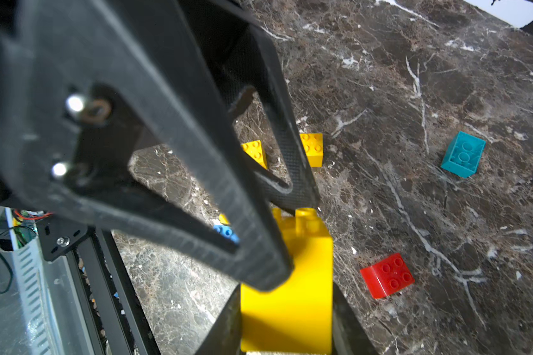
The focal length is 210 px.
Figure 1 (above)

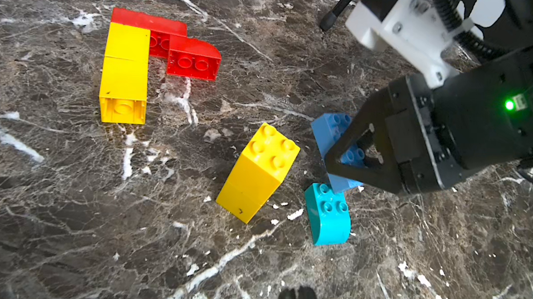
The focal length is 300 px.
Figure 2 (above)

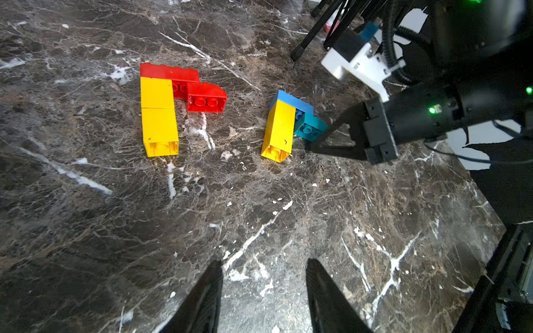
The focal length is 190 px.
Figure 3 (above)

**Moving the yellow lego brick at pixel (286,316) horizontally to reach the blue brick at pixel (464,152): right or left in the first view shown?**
right

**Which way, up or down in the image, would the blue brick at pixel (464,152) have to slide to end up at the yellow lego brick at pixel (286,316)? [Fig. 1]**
down

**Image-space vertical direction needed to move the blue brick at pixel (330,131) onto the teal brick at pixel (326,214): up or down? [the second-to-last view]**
down

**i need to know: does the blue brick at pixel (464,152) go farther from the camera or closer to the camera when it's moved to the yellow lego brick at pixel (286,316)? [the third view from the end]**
closer

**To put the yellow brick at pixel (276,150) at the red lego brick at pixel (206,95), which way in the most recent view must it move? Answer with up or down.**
up

